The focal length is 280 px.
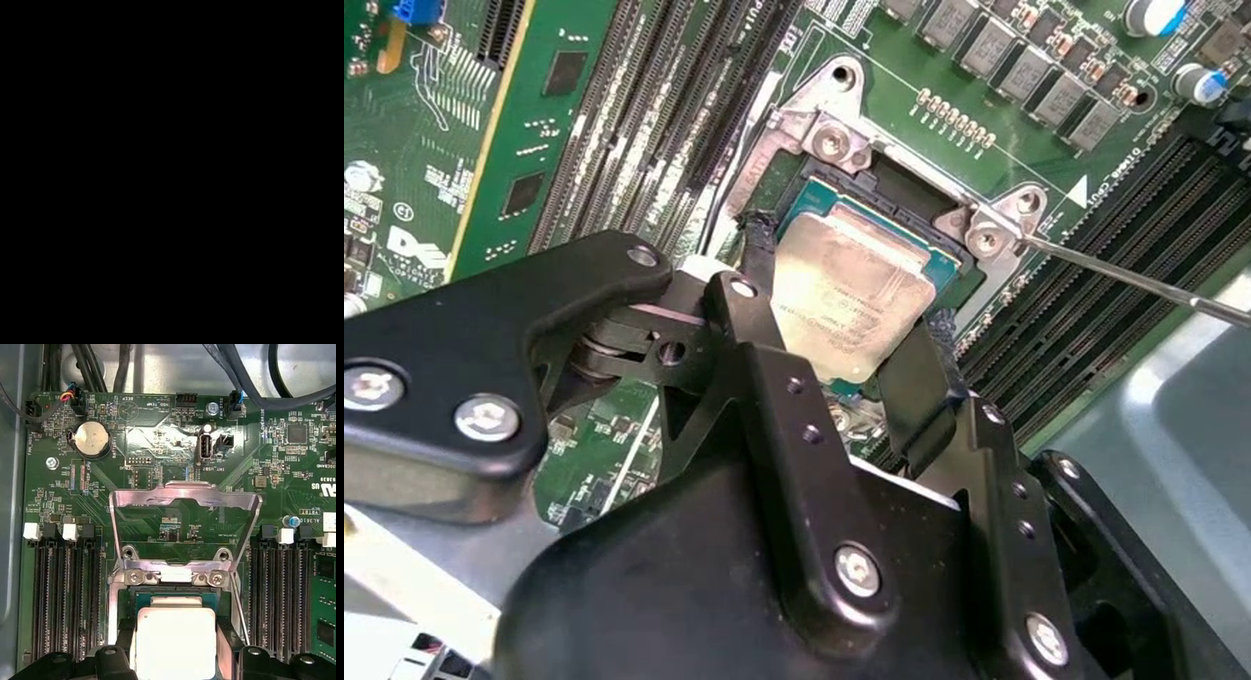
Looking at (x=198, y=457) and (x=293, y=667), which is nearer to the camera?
(x=293, y=667)

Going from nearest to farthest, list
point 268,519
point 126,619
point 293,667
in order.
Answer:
point 293,667 → point 126,619 → point 268,519

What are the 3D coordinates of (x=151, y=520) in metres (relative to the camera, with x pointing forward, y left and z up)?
(0.163, 0.010, -0.005)

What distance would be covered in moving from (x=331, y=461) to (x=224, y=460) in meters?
0.065

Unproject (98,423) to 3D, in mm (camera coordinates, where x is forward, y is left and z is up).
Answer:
(159, 40, 51)

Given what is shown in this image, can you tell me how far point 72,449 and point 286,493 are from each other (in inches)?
5.10

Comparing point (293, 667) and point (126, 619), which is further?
point (126, 619)

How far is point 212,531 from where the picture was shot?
0.164m

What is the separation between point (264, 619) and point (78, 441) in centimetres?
14.8

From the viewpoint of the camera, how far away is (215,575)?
157 mm

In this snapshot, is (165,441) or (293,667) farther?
(165,441)

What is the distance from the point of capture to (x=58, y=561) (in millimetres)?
156

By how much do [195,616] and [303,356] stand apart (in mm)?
181

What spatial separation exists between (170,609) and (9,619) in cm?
9.0

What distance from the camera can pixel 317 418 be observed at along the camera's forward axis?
17.1cm

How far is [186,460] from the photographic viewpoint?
166mm

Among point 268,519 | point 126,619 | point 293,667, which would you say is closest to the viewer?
point 293,667

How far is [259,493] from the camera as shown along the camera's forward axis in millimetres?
166

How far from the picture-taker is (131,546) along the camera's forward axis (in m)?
0.161

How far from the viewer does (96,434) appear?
0.158 meters

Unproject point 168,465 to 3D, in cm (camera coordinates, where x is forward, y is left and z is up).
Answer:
(16.5, 0.0, 2.8)

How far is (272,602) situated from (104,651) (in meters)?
0.102

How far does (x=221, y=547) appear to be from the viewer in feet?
0.536
